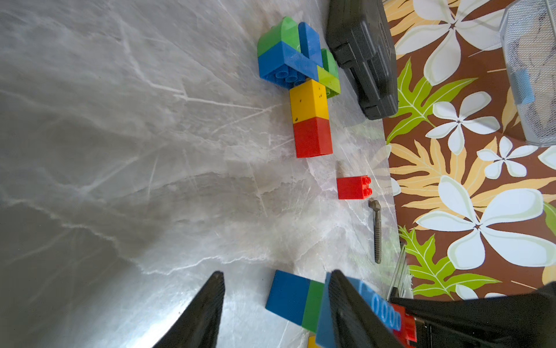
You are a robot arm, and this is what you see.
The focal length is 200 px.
The picture puts the blue brick at column 284, row 67 at a depth of 19cm.
A gripper closing on the yellow brick at column 307, row 96 needs an opening of about 4cm.
From the lens, the yellow brick at column 307, row 96 is about 22cm away.
The yellow brick at column 307, row 96 and the blue brick at column 284, row 67 are 4cm apart.
